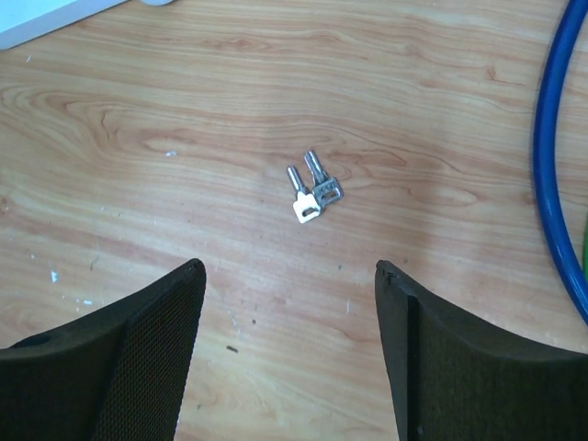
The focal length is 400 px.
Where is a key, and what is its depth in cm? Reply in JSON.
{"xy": [305, 206], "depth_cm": 28.4}
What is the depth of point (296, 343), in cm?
29.5
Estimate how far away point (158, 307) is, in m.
0.10
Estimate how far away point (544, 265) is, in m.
0.25
